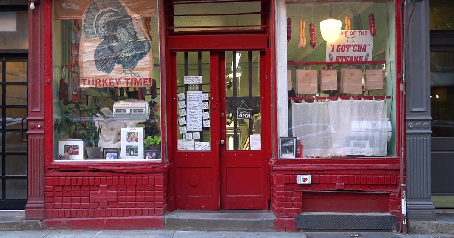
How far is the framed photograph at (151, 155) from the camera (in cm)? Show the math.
Edges: (144, 154), (157, 154)
True size ≈ 19.7 cm
Size in the image = 157 − 144 = 13 px
Focal length ≈ 400 px
Distance = focal length × true size / size in the image = 400 × 19.7 / 13 = 606.2 cm
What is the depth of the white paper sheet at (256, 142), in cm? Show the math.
Edges: (255, 134), (255, 150)
True size ≈ 25.5 cm
Size in the image = 150 − 134 = 16 px
Distance = focal length × true size / size in the image = 400 × 25.5 / 16 = 637.5 cm
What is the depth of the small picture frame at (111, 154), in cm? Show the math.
Edges: (103, 153), (119, 153)
True size ≈ 25.5 cm
Size in the image = 119 − 103 = 16 px
Distance = focal length × true size / size in the image = 400 × 25.5 / 16 = 637.5 cm
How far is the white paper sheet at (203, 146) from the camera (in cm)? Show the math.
Edges: (194, 146), (210, 146)
True size ≈ 24.2 cm
Size in the image = 210 − 194 = 16 px
Distance = focal length × true size / size in the image = 400 × 24.2 / 16 = 605.0 cm
